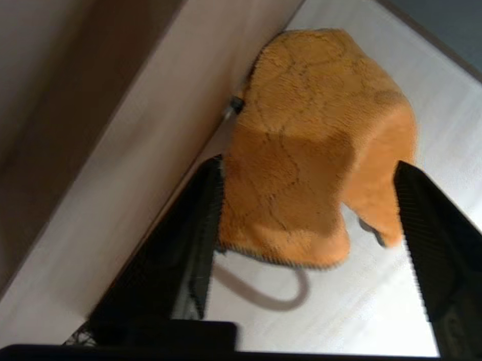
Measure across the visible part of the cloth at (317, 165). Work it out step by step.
Real size ≈ 14.1 cm
Edges: (301, 266), (339, 29)
Size in pixels = √((339 - 301)² + (266 - 29)²) = 240 px
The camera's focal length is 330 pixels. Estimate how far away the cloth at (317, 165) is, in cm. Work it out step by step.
Distance from the camera = focal length · real size / size in pixels = 330 · 14.1 / 240 = 19.4 cm
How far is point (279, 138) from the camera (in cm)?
18.7
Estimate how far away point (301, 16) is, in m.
0.221
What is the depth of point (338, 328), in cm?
25.8
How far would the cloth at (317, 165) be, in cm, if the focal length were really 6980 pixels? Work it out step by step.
Distance from the camera = focal length · real size / size in pixels = 6980 · 14.1 / 240 = 410.1 cm
